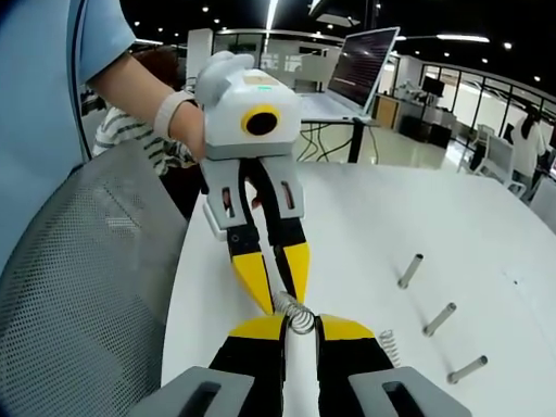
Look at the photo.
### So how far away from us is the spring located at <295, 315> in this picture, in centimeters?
~12.1 centimeters

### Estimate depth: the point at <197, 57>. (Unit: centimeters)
~505.1 centimeters

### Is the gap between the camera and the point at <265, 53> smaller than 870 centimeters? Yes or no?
yes

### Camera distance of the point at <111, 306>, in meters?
~0.183 meters

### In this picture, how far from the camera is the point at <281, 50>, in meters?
~5.092 meters

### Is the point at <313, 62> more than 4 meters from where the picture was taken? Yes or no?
yes

